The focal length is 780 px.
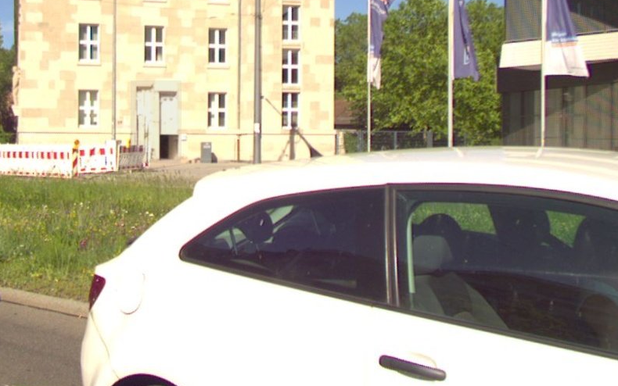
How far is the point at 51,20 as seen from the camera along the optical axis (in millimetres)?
39332

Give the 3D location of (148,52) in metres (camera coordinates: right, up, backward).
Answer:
(-9.00, 7.62, -42.71)

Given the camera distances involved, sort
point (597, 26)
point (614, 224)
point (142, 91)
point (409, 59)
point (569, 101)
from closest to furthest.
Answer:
point (614, 224) < point (597, 26) < point (569, 101) < point (142, 91) < point (409, 59)

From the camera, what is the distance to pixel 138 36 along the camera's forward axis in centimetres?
4110

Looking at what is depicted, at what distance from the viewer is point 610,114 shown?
35.8 meters

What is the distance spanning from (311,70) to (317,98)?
150 cm

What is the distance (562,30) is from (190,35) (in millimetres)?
23847

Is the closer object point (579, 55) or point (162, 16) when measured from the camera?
point (579, 55)

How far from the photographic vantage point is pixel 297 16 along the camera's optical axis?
4300cm

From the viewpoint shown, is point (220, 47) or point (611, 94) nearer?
point (611, 94)

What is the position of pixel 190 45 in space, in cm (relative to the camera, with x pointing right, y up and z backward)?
(-648, 788, -4220)

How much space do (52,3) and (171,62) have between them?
283 inches

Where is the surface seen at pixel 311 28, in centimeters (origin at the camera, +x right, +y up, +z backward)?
(7, 879, -4322)

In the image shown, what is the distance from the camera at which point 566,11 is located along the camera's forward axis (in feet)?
74.5

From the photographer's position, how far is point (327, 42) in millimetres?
43563

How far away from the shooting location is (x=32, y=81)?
39.1 metres

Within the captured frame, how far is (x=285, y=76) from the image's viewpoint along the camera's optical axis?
164 feet

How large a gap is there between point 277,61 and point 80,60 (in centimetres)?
1073

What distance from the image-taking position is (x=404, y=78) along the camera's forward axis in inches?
2658

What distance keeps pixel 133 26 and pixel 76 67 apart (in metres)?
3.83

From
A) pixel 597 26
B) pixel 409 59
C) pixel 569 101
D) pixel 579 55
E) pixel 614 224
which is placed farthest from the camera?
pixel 409 59

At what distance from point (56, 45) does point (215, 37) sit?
28.9 ft
